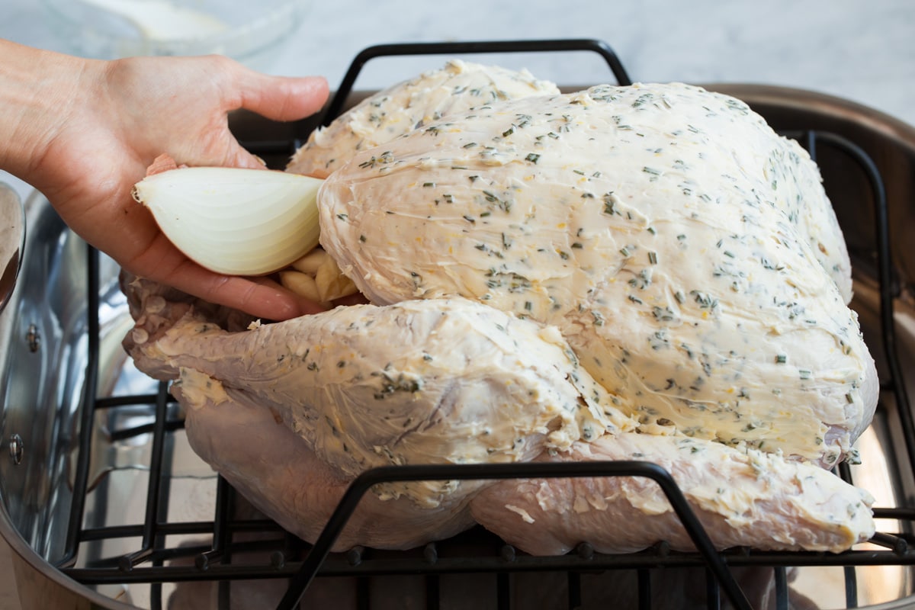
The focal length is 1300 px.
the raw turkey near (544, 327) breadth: 22.8 centimetres
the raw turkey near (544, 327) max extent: 35.0 centimetres
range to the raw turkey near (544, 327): 62.6 centimetres
